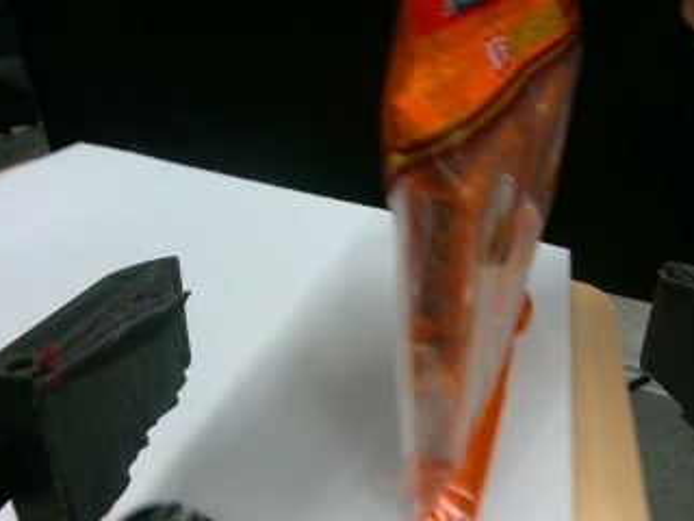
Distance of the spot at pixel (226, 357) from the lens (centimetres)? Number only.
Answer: 26.9
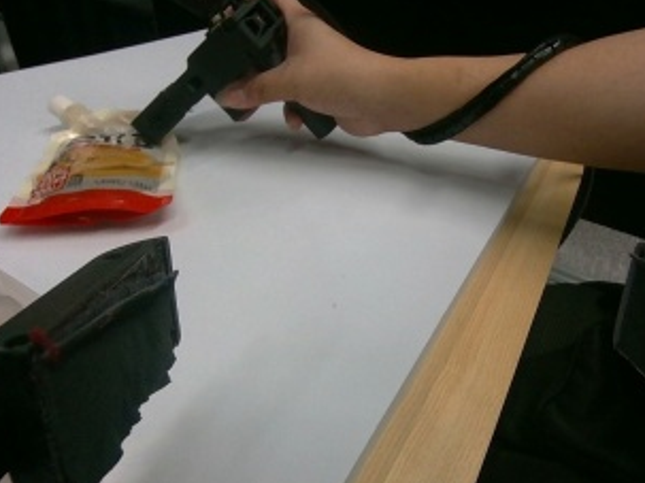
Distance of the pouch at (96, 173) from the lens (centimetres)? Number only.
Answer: 30.3
